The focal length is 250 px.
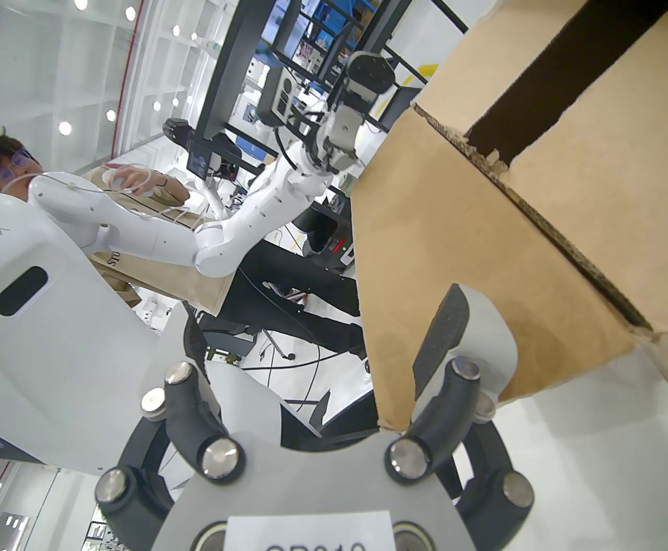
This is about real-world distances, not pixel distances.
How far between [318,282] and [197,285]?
508 mm

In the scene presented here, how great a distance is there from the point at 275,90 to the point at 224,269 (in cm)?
44.6

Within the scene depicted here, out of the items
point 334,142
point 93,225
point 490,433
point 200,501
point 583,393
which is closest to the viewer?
point 200,501

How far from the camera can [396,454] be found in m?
0.06

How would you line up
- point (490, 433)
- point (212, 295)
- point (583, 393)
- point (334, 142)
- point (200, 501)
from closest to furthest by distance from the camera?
point (200, 501), point (490, 433), point (583, 393), point (334, 142), point (212, 295)

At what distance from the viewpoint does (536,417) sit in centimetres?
21.7

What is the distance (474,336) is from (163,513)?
0.10m

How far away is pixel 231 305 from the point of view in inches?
36.87

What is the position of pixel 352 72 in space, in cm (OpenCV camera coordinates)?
(3.0, -24.9, 28.7)

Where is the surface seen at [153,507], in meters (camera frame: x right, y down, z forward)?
(-0.046, 0.060, 0.064)

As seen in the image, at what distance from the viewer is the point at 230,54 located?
612 millimetres

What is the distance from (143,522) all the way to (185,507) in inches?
0.67

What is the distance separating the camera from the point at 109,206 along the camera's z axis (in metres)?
0.46

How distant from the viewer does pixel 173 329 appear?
0.10m

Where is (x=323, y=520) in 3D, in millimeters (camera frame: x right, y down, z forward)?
(-1, 52, 54)

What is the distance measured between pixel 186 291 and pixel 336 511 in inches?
35.51

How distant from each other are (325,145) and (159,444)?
1.215 ft

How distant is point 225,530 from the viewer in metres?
0.06

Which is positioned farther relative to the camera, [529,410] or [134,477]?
[529,410]

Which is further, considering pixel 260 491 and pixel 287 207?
pixel 287 207

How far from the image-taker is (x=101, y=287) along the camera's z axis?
342mm

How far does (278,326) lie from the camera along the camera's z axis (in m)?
1.06
